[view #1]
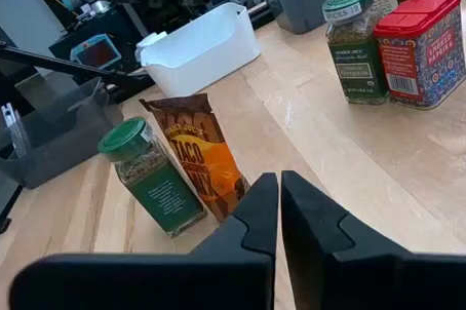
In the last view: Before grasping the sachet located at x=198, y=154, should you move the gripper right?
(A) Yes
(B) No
(B) No
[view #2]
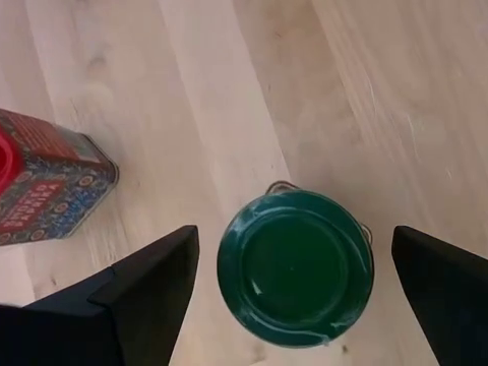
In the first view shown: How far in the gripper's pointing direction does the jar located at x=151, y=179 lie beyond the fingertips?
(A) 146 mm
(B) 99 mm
(A) 146 mm
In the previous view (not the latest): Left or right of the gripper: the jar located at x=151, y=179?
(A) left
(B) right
(A) left
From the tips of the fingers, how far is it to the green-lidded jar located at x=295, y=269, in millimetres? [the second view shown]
19 mm.
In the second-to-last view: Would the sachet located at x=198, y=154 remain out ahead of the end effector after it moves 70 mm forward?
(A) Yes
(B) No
(A) Yes
